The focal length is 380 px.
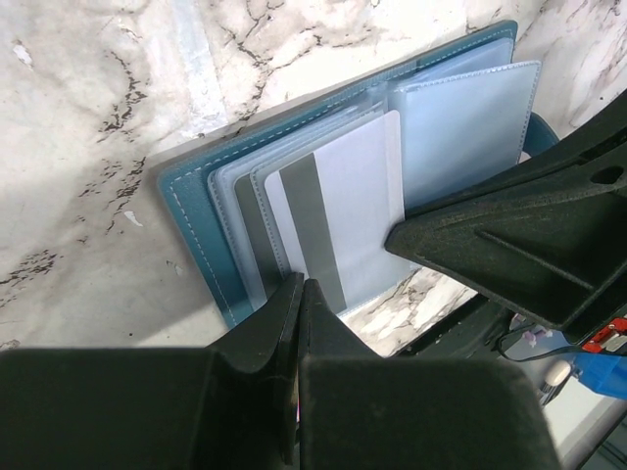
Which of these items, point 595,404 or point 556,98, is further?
point 595,404

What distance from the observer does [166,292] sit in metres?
0.131

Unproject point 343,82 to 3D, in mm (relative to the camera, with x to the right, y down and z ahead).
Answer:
(9, -53, 130)

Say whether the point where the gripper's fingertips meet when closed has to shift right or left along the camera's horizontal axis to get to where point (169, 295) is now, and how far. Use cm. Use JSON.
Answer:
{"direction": "left", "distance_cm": 4.4}

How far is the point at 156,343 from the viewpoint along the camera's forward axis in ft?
0.460

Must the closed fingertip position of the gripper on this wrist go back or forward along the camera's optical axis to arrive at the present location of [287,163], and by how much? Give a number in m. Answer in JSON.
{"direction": "back", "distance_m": 0.027}

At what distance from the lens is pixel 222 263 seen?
133mm

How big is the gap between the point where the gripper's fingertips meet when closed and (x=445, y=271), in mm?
64

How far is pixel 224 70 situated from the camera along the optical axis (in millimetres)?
106

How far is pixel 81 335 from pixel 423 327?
21.6cm

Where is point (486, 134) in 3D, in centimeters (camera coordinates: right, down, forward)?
(7.7, -4.7, 17.1)

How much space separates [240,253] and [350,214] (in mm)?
45

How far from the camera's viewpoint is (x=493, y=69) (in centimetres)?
15.3

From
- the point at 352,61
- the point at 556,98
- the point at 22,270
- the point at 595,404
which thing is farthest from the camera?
the point at 595,404

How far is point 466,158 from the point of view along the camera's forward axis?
173 millimetres

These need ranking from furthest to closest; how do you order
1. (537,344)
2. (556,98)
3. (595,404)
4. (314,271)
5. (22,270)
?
(595,404) > (537,344) > (556,98) > (314,271) > (22,270)

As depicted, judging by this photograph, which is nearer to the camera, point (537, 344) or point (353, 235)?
point (353, 235)

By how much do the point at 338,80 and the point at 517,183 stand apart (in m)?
0.084

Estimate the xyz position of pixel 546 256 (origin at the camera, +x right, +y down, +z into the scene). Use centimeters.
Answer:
(9.1, 0.6, 15.0)

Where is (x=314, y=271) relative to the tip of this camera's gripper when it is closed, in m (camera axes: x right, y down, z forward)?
(0.006, -0.006, 0.006)

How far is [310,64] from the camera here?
119 mm

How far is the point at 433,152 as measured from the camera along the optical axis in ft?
0.521

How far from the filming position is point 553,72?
203 mm

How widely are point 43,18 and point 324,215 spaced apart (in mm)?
94

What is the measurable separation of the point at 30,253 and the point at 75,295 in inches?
0.74

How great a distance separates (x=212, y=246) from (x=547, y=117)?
0.208 metres

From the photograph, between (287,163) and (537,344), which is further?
(537,344)
